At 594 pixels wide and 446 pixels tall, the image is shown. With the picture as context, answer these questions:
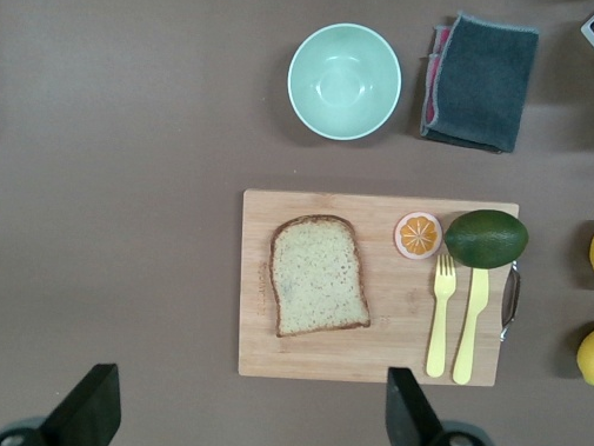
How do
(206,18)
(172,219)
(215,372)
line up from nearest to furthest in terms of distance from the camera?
1. (206,18)
2. (172,219)
3. (215,372)

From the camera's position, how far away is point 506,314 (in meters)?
0.579

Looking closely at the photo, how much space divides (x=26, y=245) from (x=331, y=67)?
43.4 cm

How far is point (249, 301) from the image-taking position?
566mm

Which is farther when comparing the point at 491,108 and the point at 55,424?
the point at 491,108

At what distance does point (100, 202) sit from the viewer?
21.83 inches

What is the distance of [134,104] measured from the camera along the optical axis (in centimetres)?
53.4

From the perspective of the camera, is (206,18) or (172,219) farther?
(172,219)

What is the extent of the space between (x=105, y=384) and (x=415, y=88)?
48.9cm

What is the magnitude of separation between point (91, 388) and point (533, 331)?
59.3 cm

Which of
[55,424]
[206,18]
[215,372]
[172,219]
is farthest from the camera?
[215,372]

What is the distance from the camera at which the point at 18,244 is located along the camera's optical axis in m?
0.563

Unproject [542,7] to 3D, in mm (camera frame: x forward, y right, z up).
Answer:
(519, 283, 248)

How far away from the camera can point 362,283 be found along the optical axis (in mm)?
562

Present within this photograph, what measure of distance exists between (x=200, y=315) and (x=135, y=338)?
3.57 inches

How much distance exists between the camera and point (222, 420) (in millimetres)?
608

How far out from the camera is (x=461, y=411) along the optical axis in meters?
0.608

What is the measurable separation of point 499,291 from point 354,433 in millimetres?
266

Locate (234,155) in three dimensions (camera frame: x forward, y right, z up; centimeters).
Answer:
(54.6, -7.5, 8.1)

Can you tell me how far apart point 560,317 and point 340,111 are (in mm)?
385

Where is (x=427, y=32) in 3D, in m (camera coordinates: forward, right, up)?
(0.523, 0.151, 0.221)

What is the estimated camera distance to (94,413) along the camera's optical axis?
13.0cm

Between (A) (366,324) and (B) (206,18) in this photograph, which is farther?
(A) (366,324)
